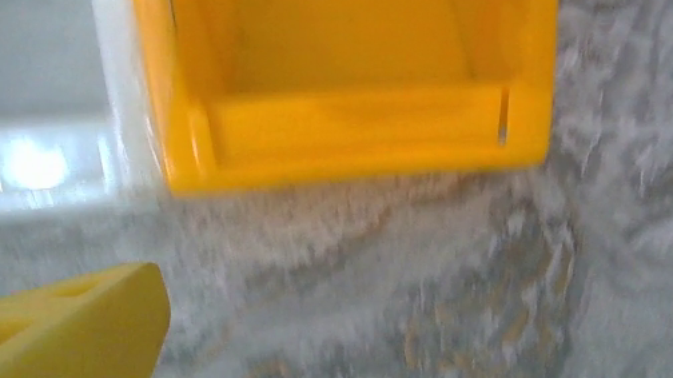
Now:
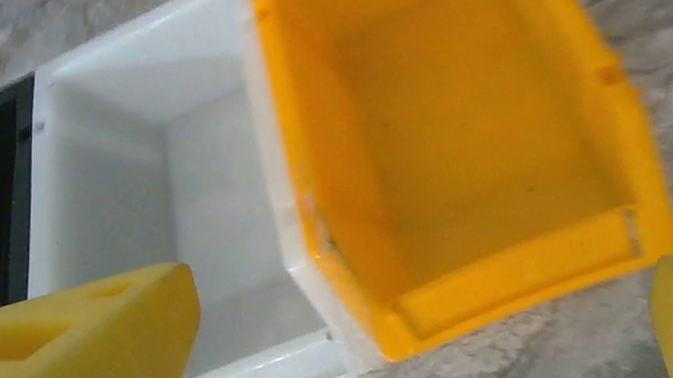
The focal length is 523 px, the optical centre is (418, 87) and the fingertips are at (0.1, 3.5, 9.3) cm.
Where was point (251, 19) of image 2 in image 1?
out of view
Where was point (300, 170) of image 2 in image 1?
out of view
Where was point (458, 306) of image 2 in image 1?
[281, 141]
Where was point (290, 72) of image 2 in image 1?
out of view
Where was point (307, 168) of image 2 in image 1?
out of view
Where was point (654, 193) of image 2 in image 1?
[542, 83]
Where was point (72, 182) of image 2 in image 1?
out of view
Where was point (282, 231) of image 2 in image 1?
out of view
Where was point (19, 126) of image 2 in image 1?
out of view
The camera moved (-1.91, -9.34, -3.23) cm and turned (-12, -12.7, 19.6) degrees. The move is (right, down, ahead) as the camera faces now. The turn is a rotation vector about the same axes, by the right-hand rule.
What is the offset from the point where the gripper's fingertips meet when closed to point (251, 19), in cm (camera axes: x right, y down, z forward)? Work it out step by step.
Same point in image 1: out of view, so can't triangulate
Depth by eye ≈ 23.0 cm
Right of the camera = (x − centre x) × depth / focal length = (251 − 418) × 23.0 / 523 = -7.3 cm
Down from the camera = (y − centre y) × depth / focal length = (19 − 87) × 23.0 / 523 = -3.0 cm
From the fingertips = (right, down, depth) − fingertips = (-7.3, -3.0, 23.0) − (0.1, 3.5, 9.3) = (-7.4, -6.5, 13.7) cm
Between the fingers? no
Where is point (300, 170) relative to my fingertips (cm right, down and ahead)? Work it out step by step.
Same point in image 1: out of view, so can't triangulate
Depth by eye ≈ 19.2 cm
Right of the camera = (x − centre x) × depth / focal length = (300 − 418) × 19.2 / 523 = -4.3 cm
Down from the camera = (y − centre y) × depth / focal length = (170 − 87) × 19.2 / 523 = 3.0 cm
From the fingertips = (right, down, depth) − fingertips = (-4.3, 3.0, 19.2) − (0.1, 3.5, 9.3) = (-4.4, -0.5, 9.9) cm
Between the fingers? no
